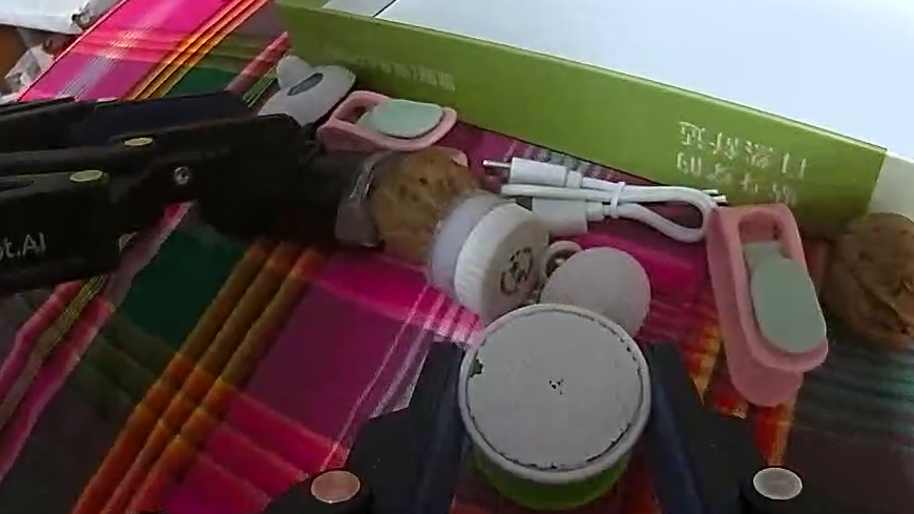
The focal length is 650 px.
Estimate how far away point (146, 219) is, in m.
0.12
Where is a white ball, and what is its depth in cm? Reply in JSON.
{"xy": [606, 285], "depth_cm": 14.4}
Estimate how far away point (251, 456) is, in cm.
13.7
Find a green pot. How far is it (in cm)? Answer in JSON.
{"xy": [554, 416], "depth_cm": 10.5}
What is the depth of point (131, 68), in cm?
28.0
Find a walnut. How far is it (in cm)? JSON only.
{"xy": [890, 280], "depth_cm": 12.4}
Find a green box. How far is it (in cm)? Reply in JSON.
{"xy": [554, 96], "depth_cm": 17.3}
